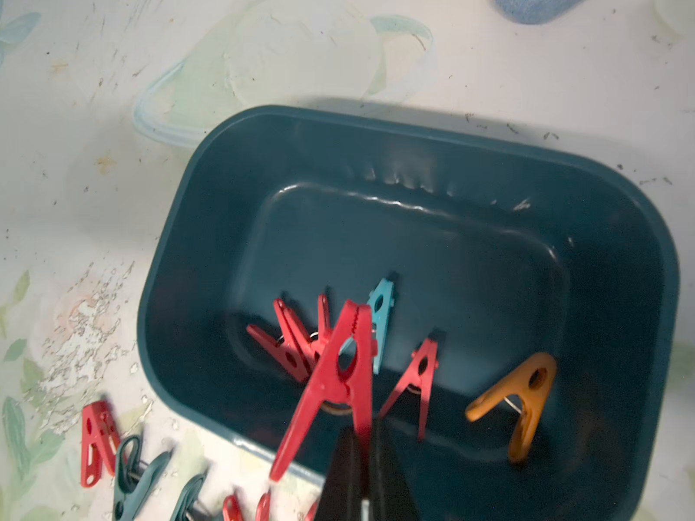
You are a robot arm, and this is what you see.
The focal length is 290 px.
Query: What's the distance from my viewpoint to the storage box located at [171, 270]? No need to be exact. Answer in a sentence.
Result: It's roughly 7 inches from the lens.
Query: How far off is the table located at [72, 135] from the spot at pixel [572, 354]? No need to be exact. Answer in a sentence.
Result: I'd say 18 inches.
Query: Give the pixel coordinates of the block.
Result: I can't spot any block.
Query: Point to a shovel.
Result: This image doesn't seem to have a shovel in it.
